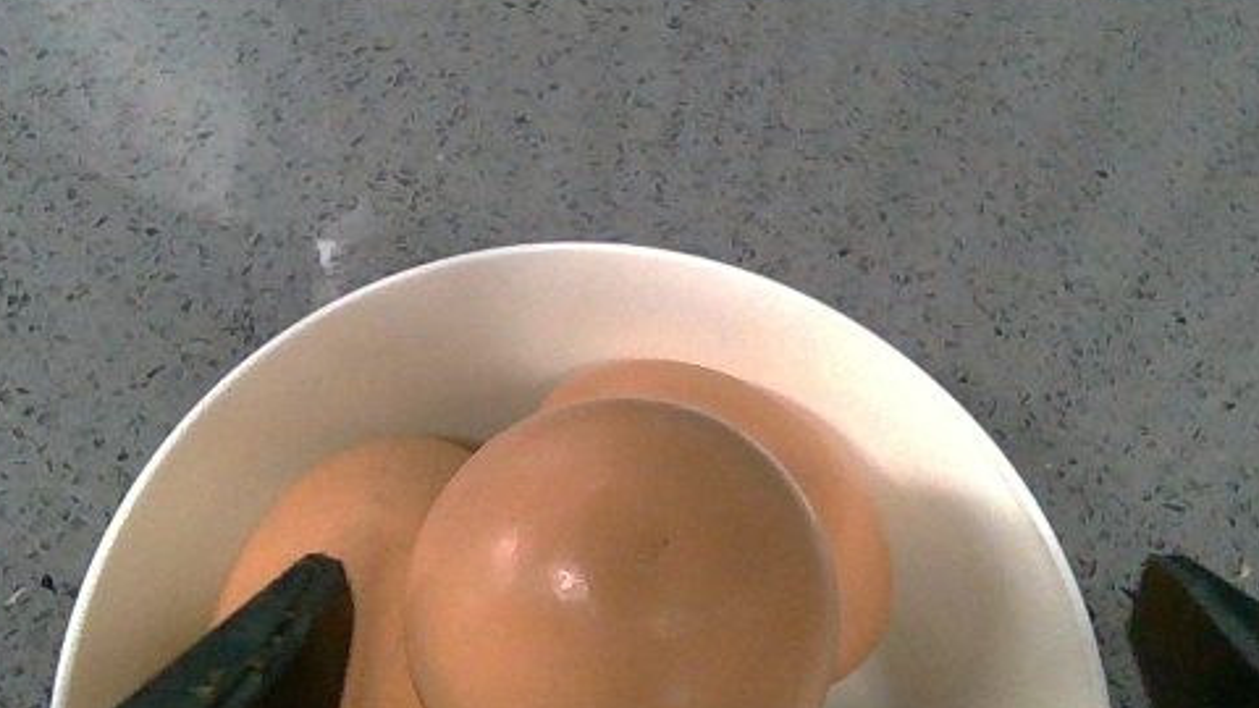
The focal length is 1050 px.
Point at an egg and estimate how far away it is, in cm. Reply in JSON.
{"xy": [622, 588], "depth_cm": 8.7}
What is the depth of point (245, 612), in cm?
8.9
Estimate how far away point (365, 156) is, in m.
0.220
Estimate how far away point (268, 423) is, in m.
0.131
